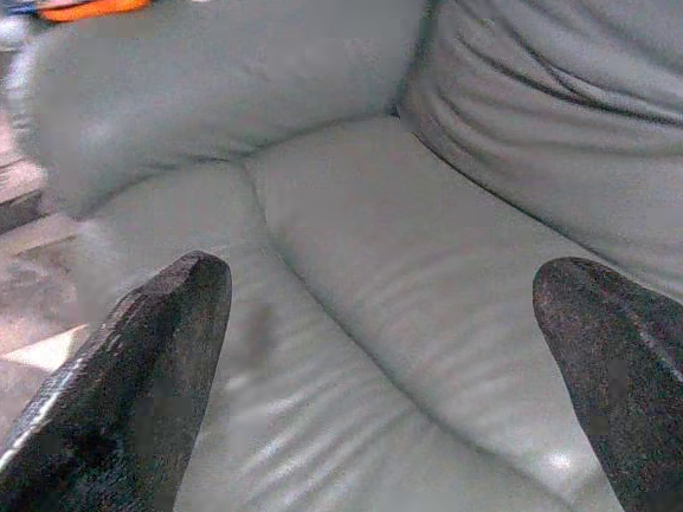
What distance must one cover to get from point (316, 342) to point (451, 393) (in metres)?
0.131

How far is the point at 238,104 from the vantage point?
2.056 ft

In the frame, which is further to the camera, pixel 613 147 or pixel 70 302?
pixel 70 302

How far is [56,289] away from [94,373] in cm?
119.5

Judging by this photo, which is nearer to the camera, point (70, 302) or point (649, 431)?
point (649, 431)

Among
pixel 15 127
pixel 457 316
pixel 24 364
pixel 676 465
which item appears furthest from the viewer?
pixel 24 364

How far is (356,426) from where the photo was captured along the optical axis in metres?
0.406

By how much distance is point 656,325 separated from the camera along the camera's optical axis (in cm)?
7.0

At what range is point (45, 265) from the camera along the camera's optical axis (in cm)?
113.8

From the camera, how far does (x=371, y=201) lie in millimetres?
582

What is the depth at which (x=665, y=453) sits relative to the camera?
6.5 centimetres

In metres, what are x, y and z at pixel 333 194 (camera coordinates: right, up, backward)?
(-0.011, 0.077, -0.594)

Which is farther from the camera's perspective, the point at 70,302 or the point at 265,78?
the point at 70,302

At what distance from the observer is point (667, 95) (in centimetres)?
45.8

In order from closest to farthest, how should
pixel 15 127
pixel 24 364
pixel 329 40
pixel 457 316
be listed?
pixel 457 316 → pixel 15 127 → pixel 329 40 → pixel 24 364

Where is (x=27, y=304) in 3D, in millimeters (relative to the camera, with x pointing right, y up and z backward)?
(-691, -106, -1064)

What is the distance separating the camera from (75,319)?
1.026 metres

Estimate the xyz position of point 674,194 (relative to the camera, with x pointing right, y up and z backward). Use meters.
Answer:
(0.324, 0.060, -0.467)

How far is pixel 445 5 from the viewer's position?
2.063 ft

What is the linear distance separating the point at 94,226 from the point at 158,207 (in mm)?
78

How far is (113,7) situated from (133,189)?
256 mm

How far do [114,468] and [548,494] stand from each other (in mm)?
415

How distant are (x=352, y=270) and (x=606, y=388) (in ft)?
1.445
